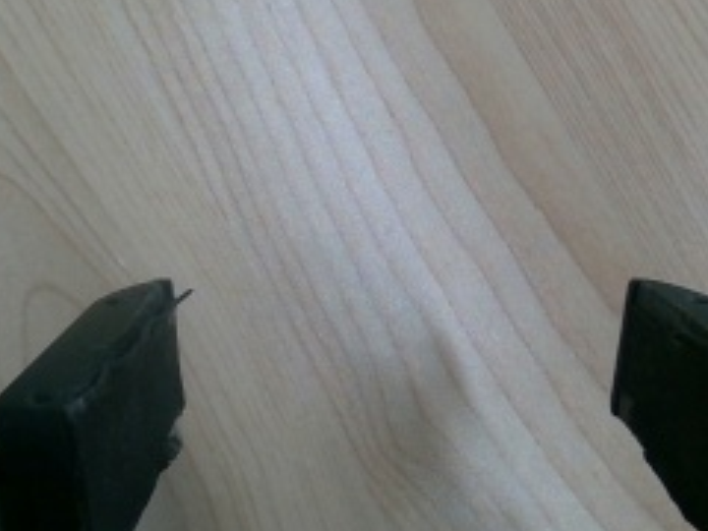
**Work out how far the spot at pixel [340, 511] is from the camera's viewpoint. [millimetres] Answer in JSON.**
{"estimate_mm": 139}

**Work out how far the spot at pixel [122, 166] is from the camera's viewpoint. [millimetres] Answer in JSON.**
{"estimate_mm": 147}

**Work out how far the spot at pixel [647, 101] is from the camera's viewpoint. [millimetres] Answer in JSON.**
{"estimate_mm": 170}

